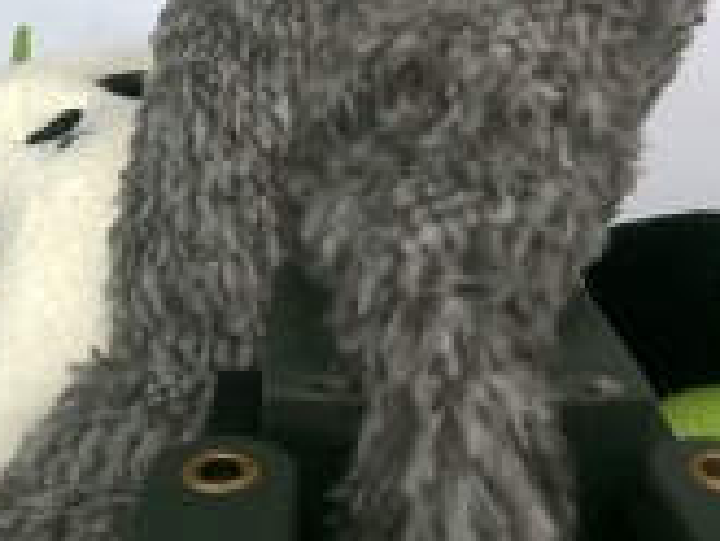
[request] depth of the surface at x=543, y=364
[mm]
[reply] The depth is 81mm.
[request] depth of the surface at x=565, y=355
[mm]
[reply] The depth is 85mm.
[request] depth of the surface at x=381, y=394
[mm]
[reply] The depth is 79mm.
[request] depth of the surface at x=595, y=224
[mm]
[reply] The depth is 87mm.
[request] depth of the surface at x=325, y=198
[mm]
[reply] The depth is 92mm.
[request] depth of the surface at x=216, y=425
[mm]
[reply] The depth is 88mm.
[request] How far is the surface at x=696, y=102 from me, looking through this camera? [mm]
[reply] I'd estimate 253mm.
